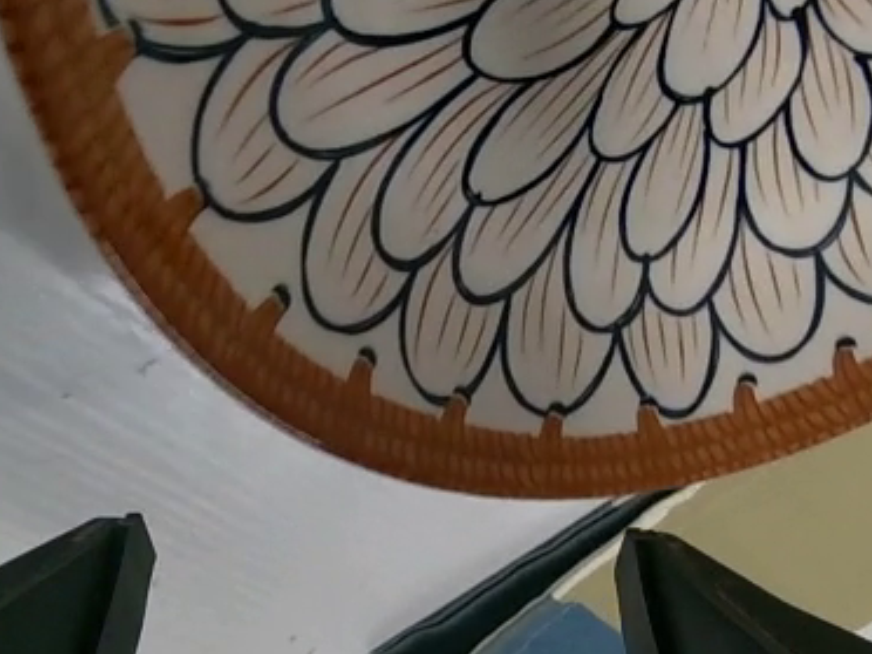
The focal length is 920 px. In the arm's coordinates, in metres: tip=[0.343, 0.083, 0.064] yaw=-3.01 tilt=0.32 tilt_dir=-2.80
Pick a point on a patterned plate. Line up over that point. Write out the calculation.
Patterned plate: pixel (537, 181)
Going straight down, the gripper lands at: (308, 349)
Error right in the picture ≈ 0.040 m
Error up in the picture ≈ 0.037 m
Picture right, in the arm's axes = (cos(yaw), sin(yaw)) = (cos(-3.01), sin(-3.01)) = (-0.991, -0.131)
Picture up, in the arm's axes = (-sin(yaw), cos(yaw)) = (0.131, -0.991)
Move = error right × picture right + error up × picture up = 0.040 × (-0.991, -0.131) + 0.037 × (0.131, -0.991) = (-0.035, -0.042) m
Target = tip + move = (0.343, 0.083) + (-0.035, -0.042) = (0.308, 0.041) m
Length of the move = √((-0.035)² + (-0.042)²) = 0.055 m
Already lined up (within 0.02 m)? 0.055 ≥ 0.02, so no
